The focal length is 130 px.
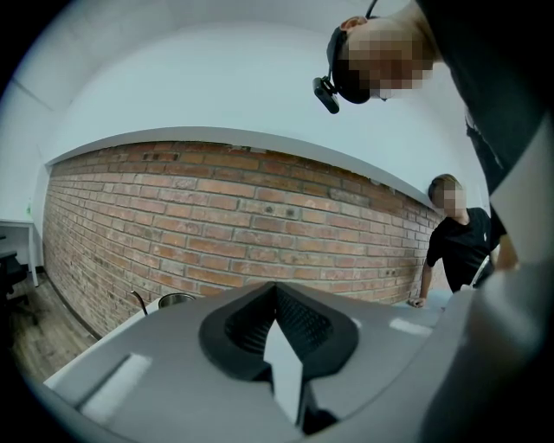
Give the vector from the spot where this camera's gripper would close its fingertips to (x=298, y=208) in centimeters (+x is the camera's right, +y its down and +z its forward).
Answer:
(7.8, -10.3, 40.1)

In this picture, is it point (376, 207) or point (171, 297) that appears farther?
point (376, 207)

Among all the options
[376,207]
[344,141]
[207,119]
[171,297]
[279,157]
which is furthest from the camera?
[376,207]

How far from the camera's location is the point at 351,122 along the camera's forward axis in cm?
42.1

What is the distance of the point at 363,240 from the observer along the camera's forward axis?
54.9 cm

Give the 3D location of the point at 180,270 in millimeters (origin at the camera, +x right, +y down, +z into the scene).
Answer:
(-379, 197, 432)

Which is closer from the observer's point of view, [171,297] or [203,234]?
[171,297]

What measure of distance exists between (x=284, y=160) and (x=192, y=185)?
1.267 ft

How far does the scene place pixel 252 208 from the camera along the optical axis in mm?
488

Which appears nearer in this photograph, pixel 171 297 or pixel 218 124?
pixel 171 297

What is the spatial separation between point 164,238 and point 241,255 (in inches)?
12.75

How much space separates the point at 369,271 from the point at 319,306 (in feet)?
2.228

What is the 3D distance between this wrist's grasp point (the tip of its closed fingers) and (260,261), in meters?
0.388

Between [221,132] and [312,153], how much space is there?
0.335 metres

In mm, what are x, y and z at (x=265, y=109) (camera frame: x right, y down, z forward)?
(-38, -384, 370)

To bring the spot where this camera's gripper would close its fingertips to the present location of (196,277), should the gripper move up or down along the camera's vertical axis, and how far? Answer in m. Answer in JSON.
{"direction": "down", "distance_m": 0.167}

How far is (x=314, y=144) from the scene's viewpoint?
0.396m

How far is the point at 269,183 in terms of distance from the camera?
501 millimetres

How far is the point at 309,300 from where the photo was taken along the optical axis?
0.239 ft

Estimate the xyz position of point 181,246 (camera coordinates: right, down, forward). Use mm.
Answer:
(-369, 99, 440)

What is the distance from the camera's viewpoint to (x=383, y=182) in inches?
20.79

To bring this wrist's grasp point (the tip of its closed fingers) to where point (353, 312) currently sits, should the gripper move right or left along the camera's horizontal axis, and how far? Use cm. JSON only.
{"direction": "right", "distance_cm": 3.1}

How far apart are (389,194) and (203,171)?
932 mm

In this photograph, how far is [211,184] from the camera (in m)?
0.472

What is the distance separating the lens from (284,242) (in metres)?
0.495

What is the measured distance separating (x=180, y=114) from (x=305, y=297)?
616 mm

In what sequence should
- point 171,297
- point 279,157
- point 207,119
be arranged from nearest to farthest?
point 171,297
point 207,119
point 279,157
